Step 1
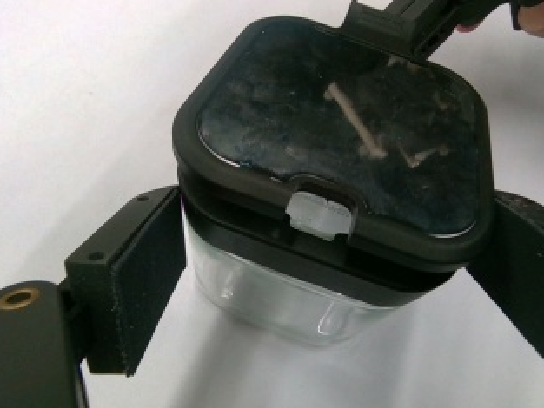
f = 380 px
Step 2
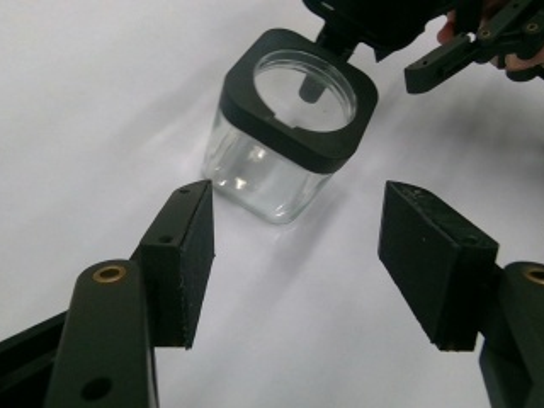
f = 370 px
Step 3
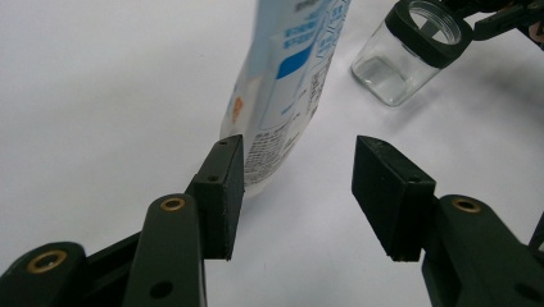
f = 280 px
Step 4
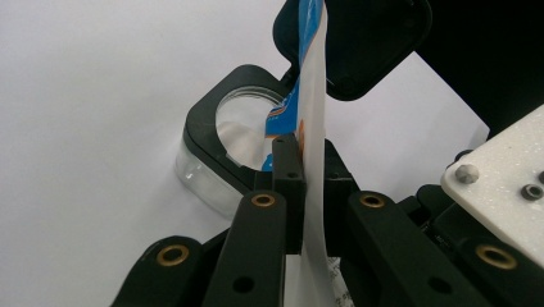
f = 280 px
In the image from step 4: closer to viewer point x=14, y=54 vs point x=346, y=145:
Point x=14, y=54.
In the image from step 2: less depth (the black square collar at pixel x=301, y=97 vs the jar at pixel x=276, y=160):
The jar.
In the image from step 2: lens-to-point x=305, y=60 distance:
209 mm.
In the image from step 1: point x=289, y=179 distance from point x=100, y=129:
145 mm.
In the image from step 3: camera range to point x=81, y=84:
220 mm.
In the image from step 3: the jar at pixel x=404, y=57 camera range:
257 mm.
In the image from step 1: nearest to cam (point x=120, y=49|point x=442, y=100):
Point x=442, y=100.
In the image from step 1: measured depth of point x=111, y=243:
72 mm.
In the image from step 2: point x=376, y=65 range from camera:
359 mm.
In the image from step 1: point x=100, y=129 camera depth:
197 mm.
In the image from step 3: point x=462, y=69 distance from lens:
382 mm.
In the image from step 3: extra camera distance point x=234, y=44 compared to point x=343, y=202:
45 mm.
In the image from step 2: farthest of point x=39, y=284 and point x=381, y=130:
Point x=381, y=130.
